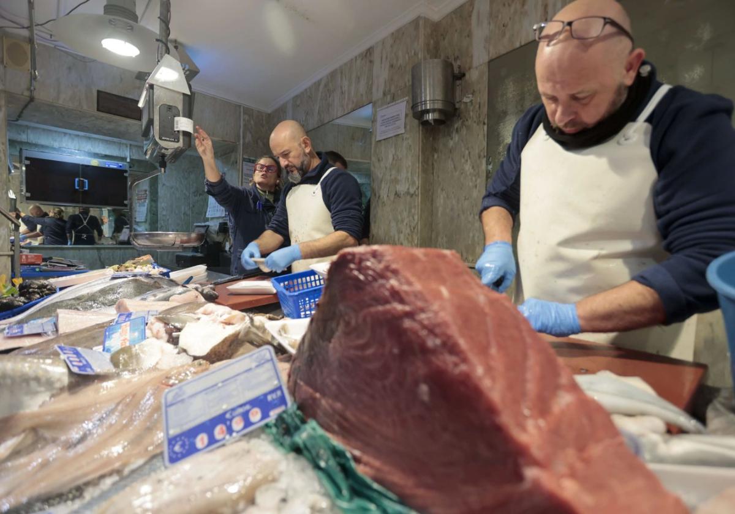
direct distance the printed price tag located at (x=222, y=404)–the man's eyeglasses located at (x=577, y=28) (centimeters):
79.4
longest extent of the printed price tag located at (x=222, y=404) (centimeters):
14.4
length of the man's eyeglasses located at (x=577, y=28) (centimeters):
15.2
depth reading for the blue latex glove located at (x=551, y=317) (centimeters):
72.0
